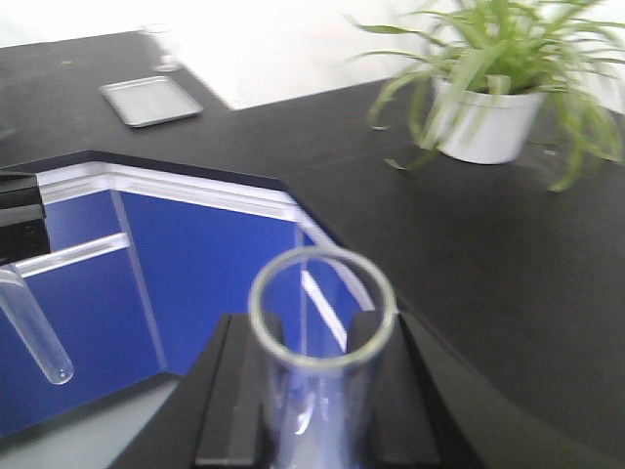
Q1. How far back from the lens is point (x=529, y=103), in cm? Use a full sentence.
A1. Measured from the camera, point (x=529, y=103) is 77.7 centimeters away.

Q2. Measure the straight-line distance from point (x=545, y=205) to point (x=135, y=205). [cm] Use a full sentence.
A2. The direct distance between point (x=545, y=205) and point (x=135, y=205) works out to 75.1 centimeters.

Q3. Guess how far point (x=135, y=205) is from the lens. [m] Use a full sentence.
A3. In this image, the depth of point (x=135, y=205) is roughly 0.976 meters.

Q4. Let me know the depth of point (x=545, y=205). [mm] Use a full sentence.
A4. The z-distance from the camera to point (x=545, y=205) is 759 millimeters.

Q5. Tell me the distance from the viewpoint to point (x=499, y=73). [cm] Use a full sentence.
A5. In this image, the depth of point (x=499, y=73) is roughly 75.3 centimeters.

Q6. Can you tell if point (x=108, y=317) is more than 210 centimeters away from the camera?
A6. No.

